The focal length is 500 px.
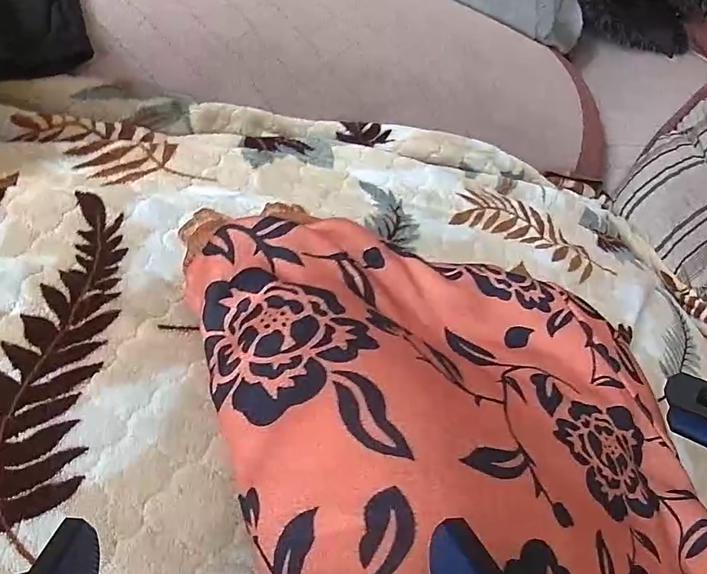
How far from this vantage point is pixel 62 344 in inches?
7.80

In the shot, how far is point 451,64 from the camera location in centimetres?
52.3

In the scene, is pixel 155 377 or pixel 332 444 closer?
pixel 332 444

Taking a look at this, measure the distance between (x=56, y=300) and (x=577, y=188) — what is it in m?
0.643

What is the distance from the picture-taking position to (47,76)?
13.57 inches

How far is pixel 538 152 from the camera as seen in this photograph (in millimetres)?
605

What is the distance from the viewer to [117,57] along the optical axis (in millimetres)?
374

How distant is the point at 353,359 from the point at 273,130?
0.341 m

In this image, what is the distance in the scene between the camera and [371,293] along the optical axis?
0.752 feet

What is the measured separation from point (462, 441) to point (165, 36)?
0.410 m

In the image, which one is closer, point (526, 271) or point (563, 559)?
point (563, 559)

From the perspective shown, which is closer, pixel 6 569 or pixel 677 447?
pixel 6 569

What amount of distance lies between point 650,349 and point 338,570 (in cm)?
41.4

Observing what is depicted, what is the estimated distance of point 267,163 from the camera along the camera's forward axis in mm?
396

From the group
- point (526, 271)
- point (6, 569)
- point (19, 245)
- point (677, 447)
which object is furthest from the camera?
point (526, 271)

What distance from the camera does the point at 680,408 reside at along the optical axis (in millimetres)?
208

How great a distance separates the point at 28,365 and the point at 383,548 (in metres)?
0.167

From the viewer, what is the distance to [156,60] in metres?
0.391

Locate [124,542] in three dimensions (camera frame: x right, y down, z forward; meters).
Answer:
(-0.078, 0.087, 0.144)

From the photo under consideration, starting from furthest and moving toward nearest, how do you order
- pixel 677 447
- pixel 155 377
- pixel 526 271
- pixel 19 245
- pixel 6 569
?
pixel 526 271 → pixel 677 447 → pixel 19 245 → pixel 155 377 → pixel 6 569

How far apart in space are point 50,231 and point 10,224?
0.087 ft

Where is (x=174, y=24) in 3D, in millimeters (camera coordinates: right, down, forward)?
(-144, -244, 388)

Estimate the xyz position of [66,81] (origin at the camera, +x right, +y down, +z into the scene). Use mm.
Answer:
(-229, -190, 354)
